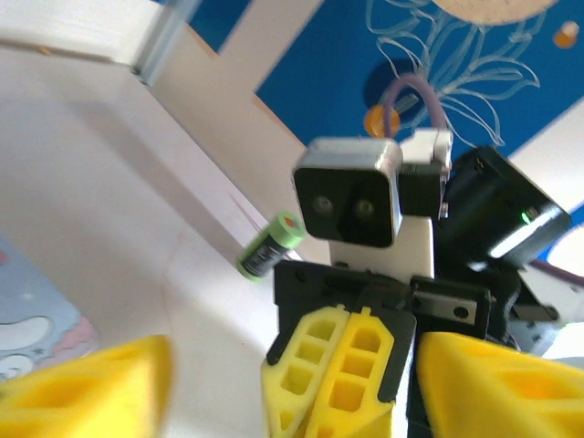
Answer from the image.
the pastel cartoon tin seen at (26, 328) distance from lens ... 0.24 m
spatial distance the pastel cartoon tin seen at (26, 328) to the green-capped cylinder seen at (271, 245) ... 0.30 m
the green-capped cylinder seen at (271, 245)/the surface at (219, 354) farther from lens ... The green-capped cylinder seen at (271, 245)
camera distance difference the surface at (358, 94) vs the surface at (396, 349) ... 0.51 m
